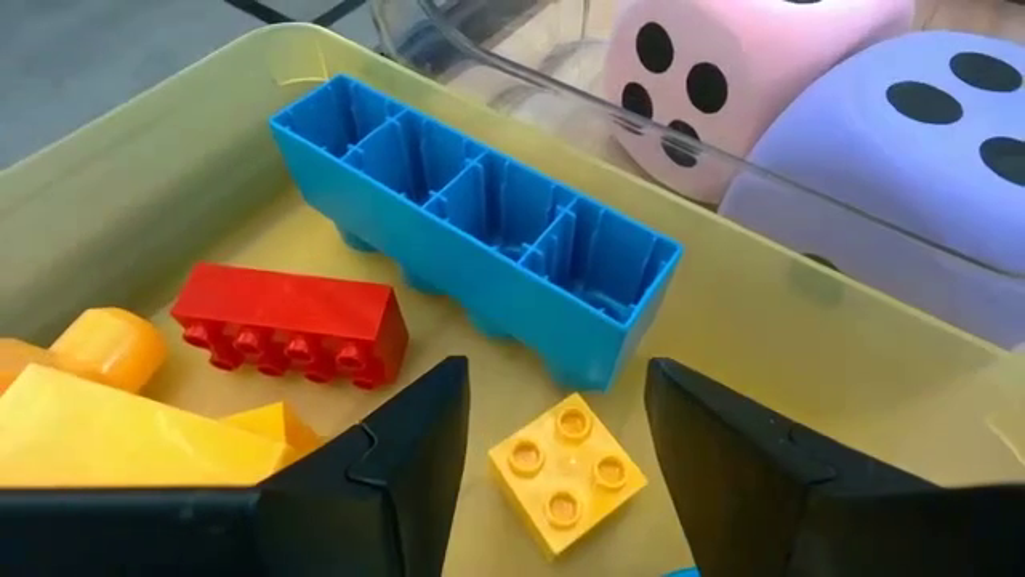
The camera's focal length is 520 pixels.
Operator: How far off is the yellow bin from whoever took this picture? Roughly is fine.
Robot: approximately 0.17 m
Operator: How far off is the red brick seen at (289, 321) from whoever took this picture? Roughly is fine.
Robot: approximately 0.15 m
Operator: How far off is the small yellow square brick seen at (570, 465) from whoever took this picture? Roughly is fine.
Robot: approximately 0.14 m
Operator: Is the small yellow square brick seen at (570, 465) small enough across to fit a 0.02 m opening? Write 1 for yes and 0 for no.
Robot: 0
